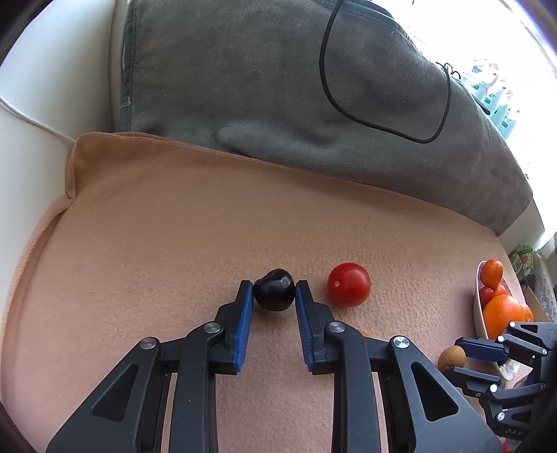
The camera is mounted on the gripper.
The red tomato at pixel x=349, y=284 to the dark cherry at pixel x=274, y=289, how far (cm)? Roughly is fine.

5

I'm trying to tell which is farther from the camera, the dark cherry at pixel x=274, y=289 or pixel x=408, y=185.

pixel x=408, y=185

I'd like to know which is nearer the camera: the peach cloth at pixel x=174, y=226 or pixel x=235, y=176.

peach cloth at pixel x=174, y=226

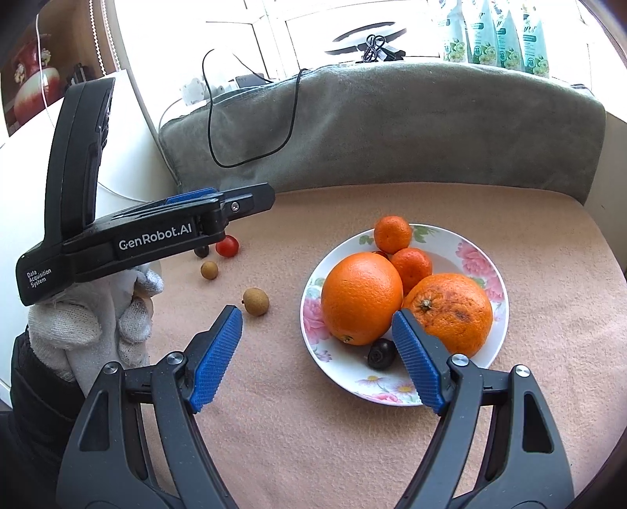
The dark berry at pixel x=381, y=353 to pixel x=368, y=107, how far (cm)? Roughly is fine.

27

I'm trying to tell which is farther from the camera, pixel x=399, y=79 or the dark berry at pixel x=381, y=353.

pixel x=399, y=79

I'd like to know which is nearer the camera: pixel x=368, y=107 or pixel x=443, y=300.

pixel x=443, y=300

